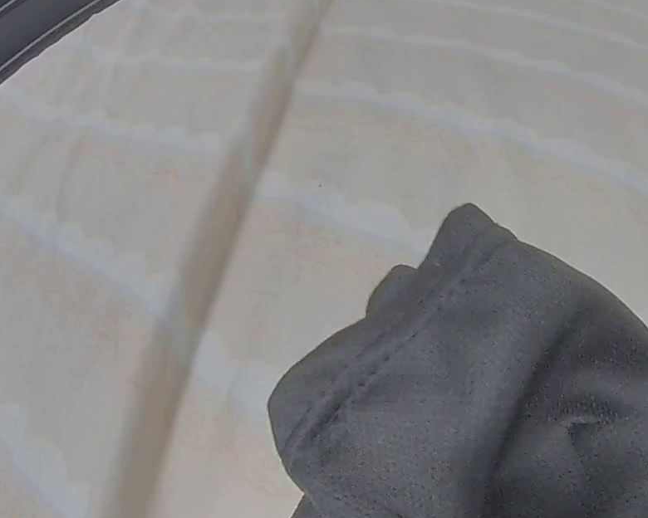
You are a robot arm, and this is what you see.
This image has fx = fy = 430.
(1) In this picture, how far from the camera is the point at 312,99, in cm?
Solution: 24.0 centimetres
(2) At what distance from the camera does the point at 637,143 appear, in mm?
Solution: 178 millimetres
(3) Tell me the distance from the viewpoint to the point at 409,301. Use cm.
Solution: 13.4 centimetres
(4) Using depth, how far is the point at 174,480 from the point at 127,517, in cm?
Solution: 2.0 centimetres
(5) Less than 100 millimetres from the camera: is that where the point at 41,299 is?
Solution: nope
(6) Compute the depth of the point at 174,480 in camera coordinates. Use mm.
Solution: 122 millimetres
